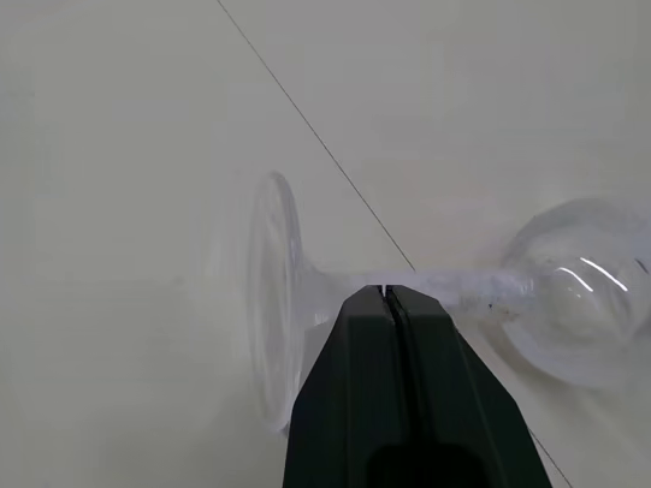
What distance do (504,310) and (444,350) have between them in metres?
0.13

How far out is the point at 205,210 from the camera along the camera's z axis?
17.8 cm

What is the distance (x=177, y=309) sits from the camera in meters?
0.16

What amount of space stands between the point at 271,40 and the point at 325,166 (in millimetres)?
70

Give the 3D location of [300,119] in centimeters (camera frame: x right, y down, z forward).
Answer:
(-1.1, -5.4, 21.0)

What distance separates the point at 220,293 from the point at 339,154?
0.271ft

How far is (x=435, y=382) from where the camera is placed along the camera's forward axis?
0.06m

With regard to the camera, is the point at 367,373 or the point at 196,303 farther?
the point at 196,303

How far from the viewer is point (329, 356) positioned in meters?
0.07

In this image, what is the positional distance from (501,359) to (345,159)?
106mm

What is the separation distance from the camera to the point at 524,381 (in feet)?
0.61

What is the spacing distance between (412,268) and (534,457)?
0.455ft

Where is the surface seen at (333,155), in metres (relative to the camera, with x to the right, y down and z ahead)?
(0.004, -0.038, 0.208)

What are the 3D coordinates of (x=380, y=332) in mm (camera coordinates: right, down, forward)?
(8, 13, 71)

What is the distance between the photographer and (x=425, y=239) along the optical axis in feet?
0.67

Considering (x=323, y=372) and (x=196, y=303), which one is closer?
(x=323, y=372)

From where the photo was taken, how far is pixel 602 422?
192 mm

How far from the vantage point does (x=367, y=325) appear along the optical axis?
7.2cm

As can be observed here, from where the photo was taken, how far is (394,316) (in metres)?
0.08
